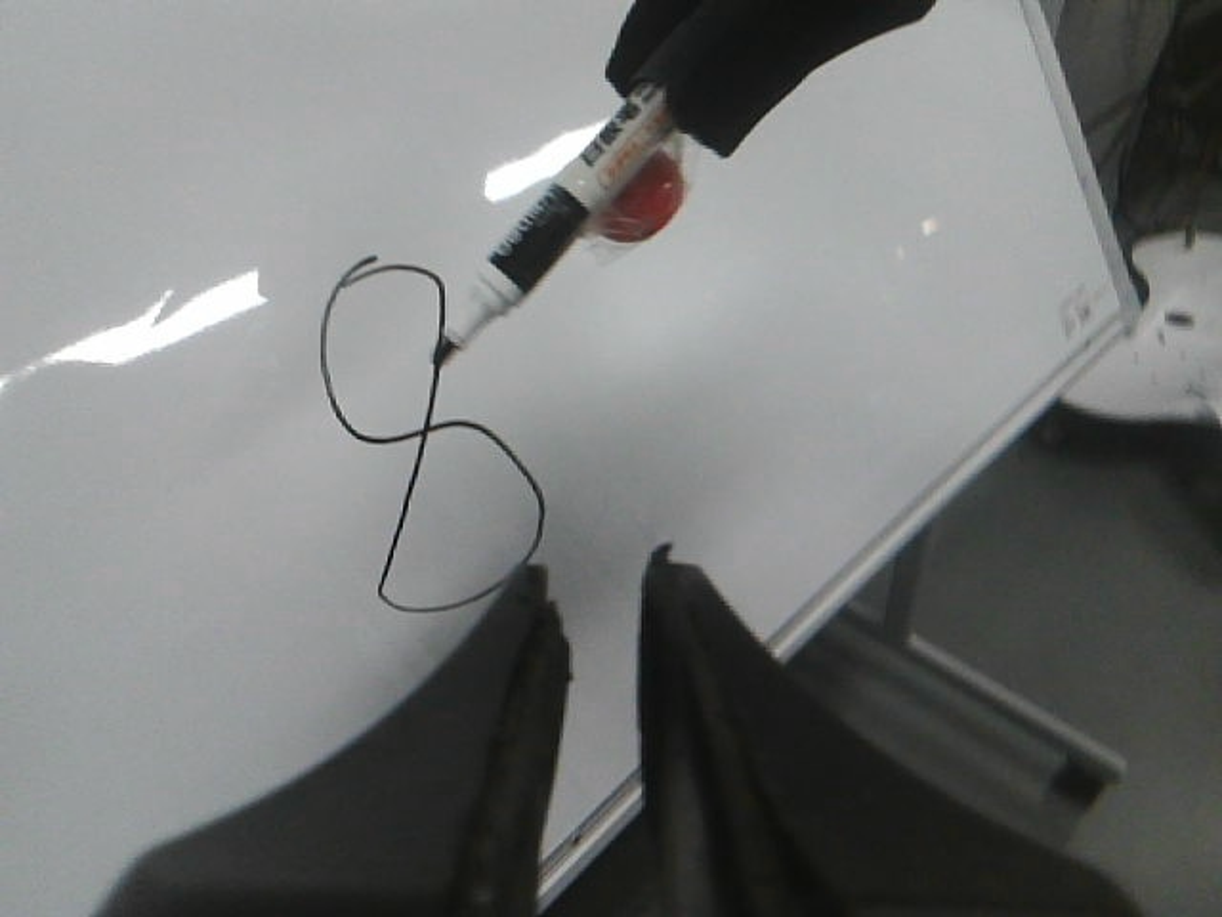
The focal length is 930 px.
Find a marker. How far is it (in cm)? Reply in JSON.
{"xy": [638, 128], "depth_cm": 24.4}
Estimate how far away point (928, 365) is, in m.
0.58
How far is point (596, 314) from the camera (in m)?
0.46
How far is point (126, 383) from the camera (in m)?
0.34
